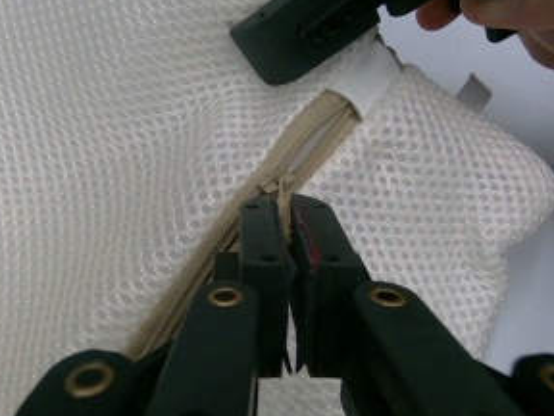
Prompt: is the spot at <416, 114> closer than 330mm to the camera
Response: Yes

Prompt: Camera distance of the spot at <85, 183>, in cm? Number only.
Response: 15.0

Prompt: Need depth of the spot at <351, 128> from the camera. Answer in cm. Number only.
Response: 14.2

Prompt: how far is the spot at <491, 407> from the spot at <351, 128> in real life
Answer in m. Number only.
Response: 0.104

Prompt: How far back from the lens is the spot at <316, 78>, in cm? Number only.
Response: 14.4

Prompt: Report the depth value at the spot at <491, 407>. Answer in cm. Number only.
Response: 5.0

